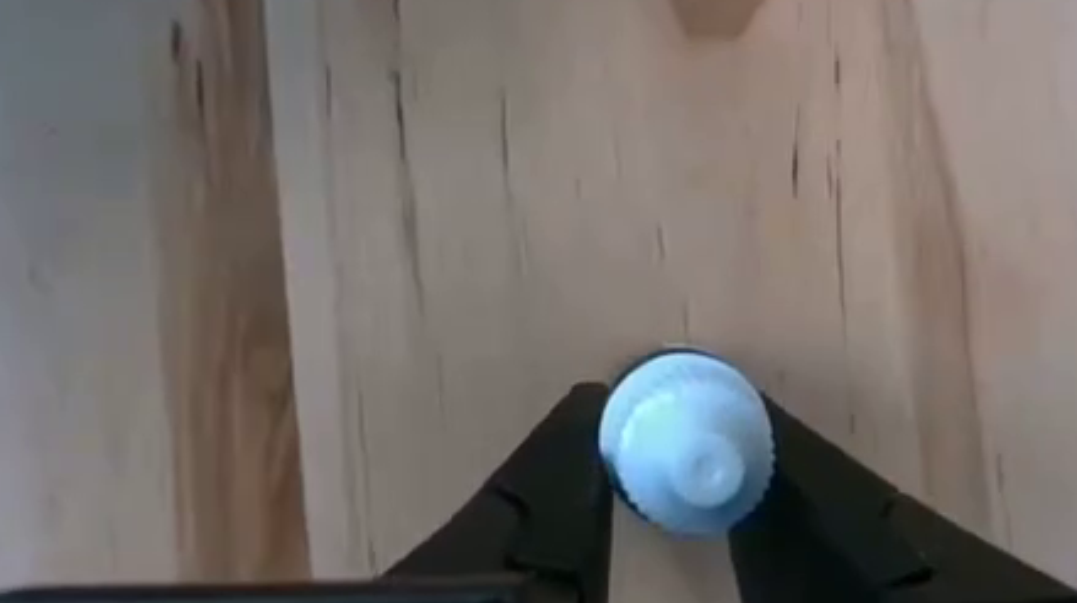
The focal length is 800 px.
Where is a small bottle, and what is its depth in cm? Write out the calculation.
Position in the image: (688, 425)
Edge pixels: (623, 376), (755, 508)
Apparent size = √((755 − 623)² + (508 − 376)²) = 187 px
Actual size ≈ 1.9 cm
Depth = focal length × actual size ÷ apparent size = 800 × 1.9 ÷ 187 = 8.1 cm
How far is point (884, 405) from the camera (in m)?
0.116
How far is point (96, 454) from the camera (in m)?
0.101
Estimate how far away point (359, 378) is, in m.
0.106
